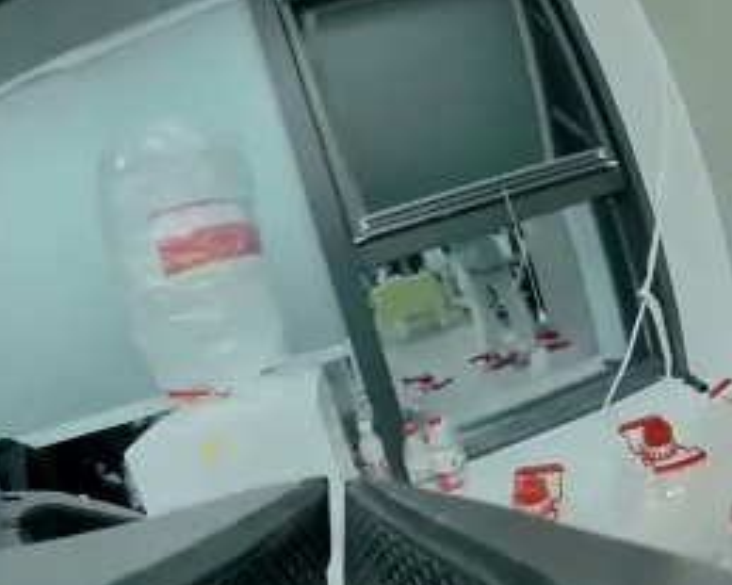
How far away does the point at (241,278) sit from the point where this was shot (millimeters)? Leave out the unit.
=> 650
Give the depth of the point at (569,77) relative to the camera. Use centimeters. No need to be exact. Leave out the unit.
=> 128
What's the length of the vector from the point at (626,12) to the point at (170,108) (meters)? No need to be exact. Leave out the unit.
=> 1.41
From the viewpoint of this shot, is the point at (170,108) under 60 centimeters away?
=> no
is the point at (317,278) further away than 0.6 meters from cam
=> yes
